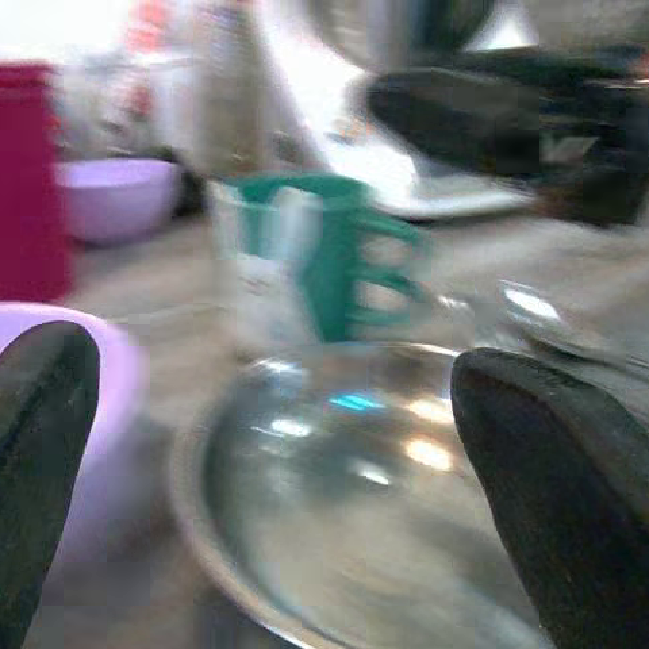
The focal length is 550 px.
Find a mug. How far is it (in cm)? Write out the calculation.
Pixel: (292, 233)
Edge pixels: (224, 270), (425, 240)
Apparent size = √((425 − 224)² + (270 − 240)²) = 203 px
Actual size ≈ 9.6 cm
Distance = focal length × actual size / apparent size = 550 × 9.6 / 203 = 26.0 cm
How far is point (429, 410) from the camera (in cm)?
22.8
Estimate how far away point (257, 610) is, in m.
0.139
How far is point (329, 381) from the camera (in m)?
0.235
